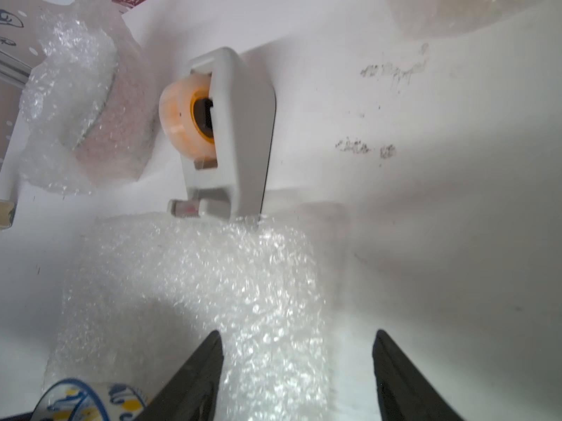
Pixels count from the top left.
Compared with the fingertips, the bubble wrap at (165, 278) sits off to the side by 12 centimetres to the left.
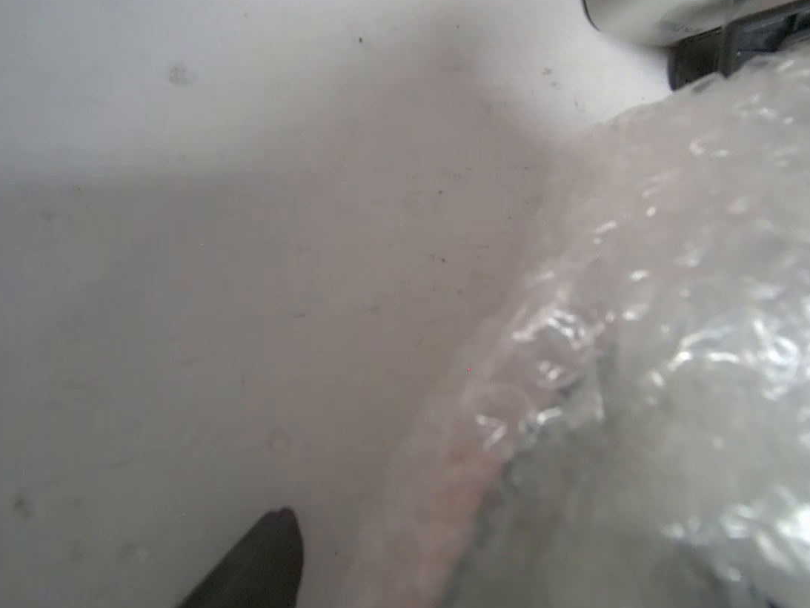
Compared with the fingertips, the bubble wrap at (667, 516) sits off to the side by 3 centimetres to the right.
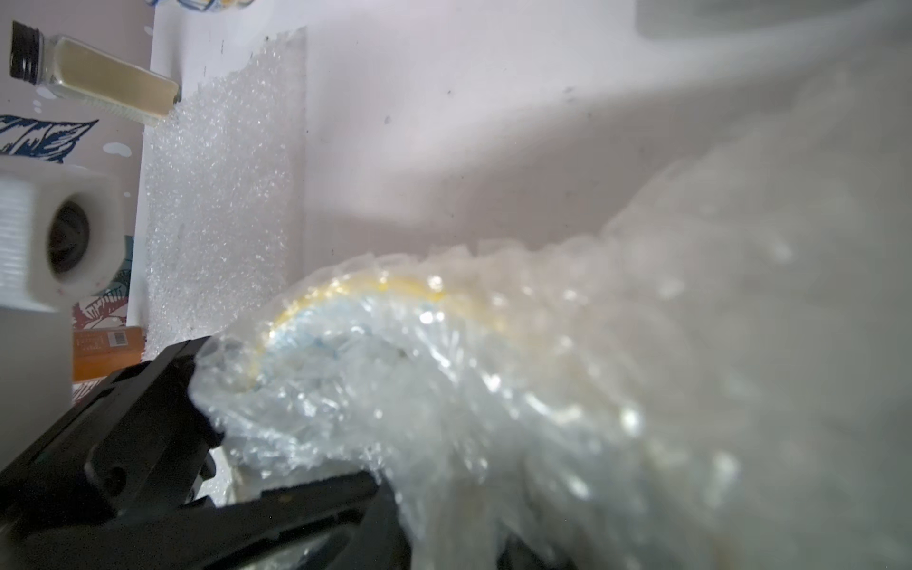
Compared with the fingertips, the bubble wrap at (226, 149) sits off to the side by 19 centimetres to the left.
